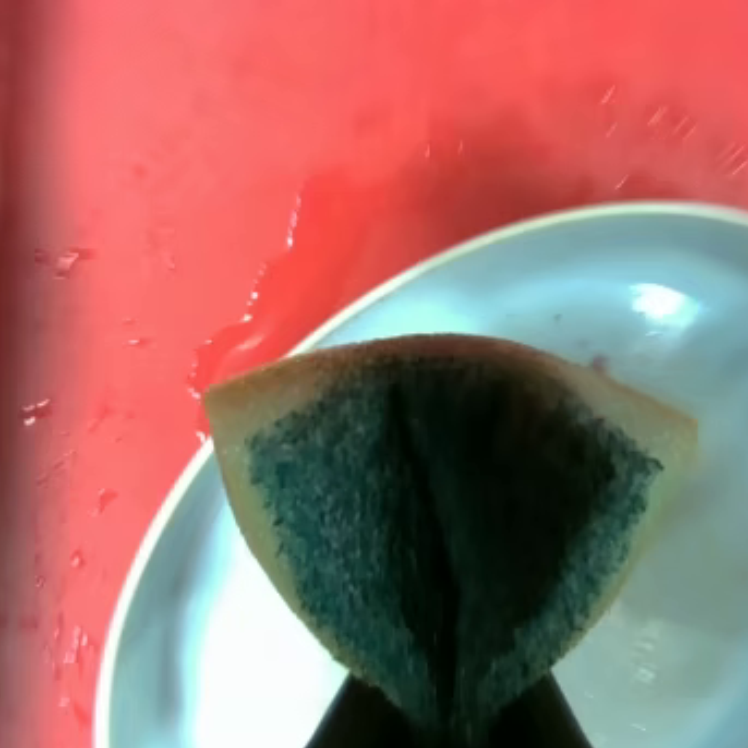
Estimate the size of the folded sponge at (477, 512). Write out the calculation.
Actual span ~ 4.4 cm
Edges: (286, 361), (602, 611)
Apparent span = sqrt((602 - 286)**2 + (611 - 361)**2) = 403 px
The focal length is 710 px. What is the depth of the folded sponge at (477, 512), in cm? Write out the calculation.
Depth = focal length * actual span / apparent span = 710 * 4.4 / 403 = 7.8 cm
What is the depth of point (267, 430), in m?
0.07
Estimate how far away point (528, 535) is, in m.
0.07
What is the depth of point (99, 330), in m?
0.12
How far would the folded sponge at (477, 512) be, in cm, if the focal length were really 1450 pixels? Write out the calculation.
Depth = focal length * actual span / apparent span = 1450 * 4.4 / 403 = 15.8 cm
